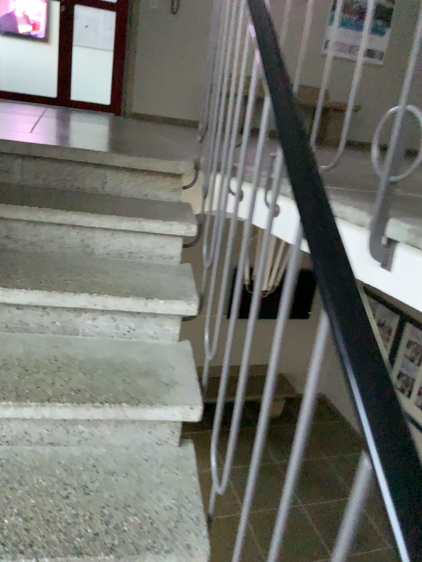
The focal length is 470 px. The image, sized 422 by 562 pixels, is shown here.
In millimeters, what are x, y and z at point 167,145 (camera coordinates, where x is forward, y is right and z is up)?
(2234, -205, 619)

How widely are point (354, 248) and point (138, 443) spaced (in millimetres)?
831

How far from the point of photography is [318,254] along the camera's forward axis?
57 centimetres

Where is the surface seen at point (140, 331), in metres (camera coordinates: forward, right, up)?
(1.46, -0.22, -0.18)

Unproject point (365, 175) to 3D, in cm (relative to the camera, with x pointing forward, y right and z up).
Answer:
(224, 74, 47)

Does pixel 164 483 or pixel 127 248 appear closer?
pixel 164 483

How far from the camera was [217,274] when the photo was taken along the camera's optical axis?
120cm

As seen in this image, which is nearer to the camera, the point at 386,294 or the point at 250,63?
the point at 250,63

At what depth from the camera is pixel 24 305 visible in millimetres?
1376

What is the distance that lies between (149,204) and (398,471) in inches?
56.2

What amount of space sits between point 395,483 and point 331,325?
184 mm

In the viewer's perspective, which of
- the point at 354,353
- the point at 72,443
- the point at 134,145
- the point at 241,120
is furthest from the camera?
the point at 134,145

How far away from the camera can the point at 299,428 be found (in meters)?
0.63

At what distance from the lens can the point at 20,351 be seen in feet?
4.34

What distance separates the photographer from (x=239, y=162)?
3.83 ft

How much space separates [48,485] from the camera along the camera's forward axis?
1.10 meters

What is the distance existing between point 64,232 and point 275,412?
3.63 ft

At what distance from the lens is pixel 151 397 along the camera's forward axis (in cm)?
121

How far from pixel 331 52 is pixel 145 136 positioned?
1.18m

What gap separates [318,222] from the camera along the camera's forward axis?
0.58 meters

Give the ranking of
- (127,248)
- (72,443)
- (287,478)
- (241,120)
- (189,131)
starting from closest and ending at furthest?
(287,478) → (241,120) → (72,443) → (127,248) → (189,131)

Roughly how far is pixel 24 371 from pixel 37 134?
1.70 metres

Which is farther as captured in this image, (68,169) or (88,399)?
(68,169)
